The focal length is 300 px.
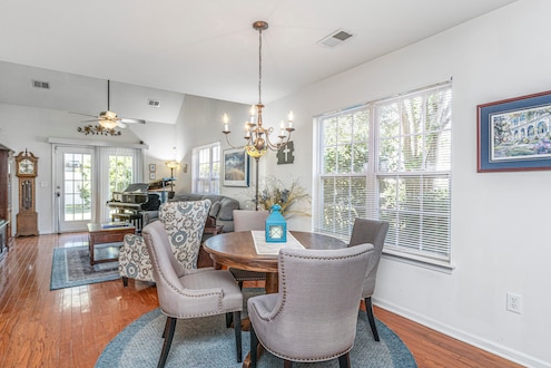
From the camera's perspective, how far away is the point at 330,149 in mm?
3766

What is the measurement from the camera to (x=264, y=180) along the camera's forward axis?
15.9 ft

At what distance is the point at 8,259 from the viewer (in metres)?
4.37

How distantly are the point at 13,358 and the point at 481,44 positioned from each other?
4079mm

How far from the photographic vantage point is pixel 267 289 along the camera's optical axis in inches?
89.4

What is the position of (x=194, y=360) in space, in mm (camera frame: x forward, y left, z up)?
(2007, 564, -1211)

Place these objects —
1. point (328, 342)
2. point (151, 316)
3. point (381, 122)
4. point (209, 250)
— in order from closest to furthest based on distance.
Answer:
point (328, 342)
point (209, 250)
point (151, 316)
point (381, 122)

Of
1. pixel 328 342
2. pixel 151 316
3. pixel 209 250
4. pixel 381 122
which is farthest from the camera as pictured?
pixel 381 122

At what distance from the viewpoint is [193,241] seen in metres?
3.11

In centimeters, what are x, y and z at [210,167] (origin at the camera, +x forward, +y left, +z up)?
(677, 150, 37)

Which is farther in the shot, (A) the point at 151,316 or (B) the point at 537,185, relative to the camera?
(A) the point at 151,316

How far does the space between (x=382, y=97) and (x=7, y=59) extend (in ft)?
12.8

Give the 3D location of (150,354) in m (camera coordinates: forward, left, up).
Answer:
(2.06, 0.89, -1.21)

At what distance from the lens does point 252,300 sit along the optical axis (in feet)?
5.64

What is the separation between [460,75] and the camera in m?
2.53

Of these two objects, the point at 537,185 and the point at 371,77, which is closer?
the point at 537,185

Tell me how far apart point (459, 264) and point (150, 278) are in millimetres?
2967

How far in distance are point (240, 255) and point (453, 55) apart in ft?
7.75

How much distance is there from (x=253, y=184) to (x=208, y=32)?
3.01 meters

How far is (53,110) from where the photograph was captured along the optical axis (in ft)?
22.0

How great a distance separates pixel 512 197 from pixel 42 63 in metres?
4.49

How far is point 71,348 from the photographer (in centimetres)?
209

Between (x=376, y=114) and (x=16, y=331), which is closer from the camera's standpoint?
(x=16, y=331)
